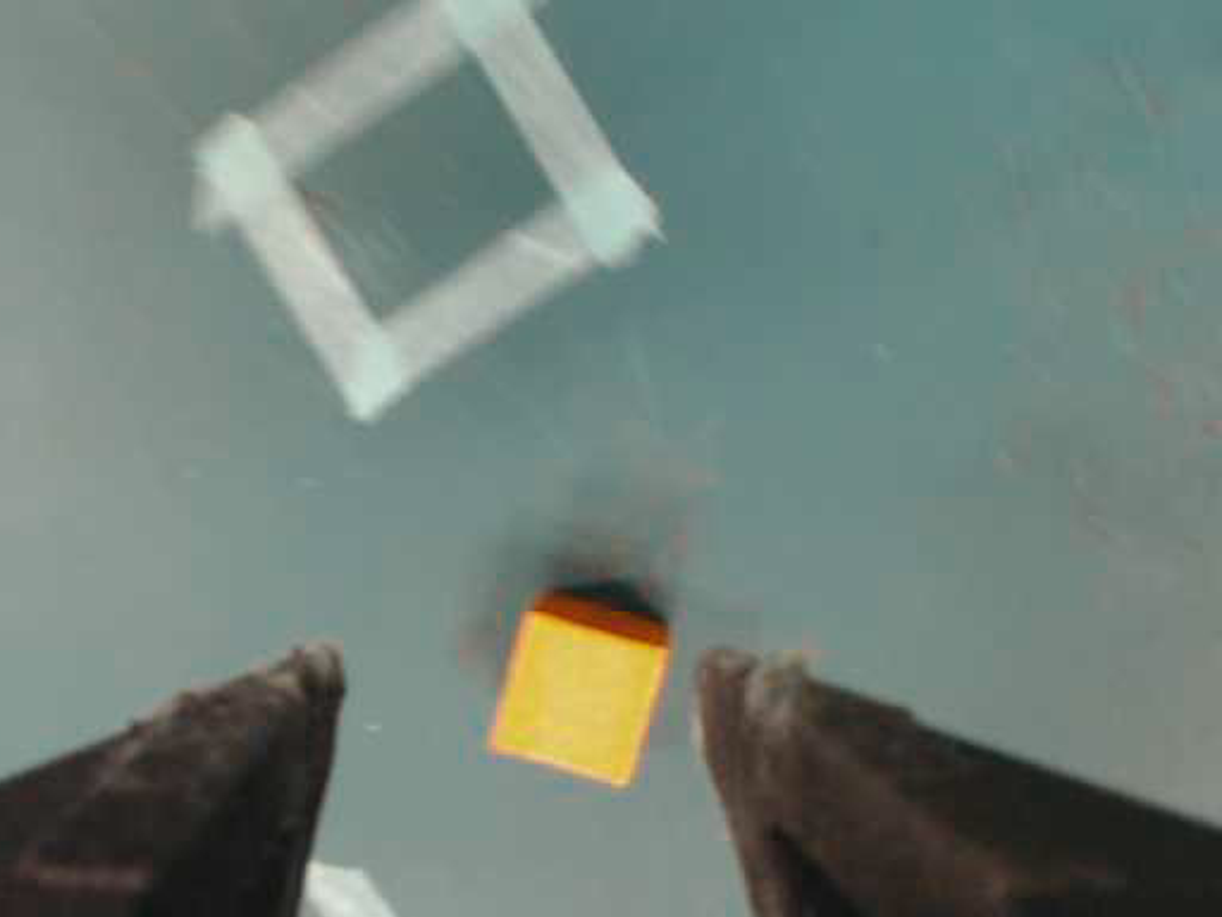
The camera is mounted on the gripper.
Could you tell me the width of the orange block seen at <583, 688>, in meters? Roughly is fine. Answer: 0.03 meters.
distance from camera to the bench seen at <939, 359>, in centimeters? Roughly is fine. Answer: 28 centimeters.
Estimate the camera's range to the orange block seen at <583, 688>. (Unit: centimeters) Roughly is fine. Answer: 28 centimeters.
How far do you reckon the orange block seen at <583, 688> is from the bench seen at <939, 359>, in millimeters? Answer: 88 millimeters.
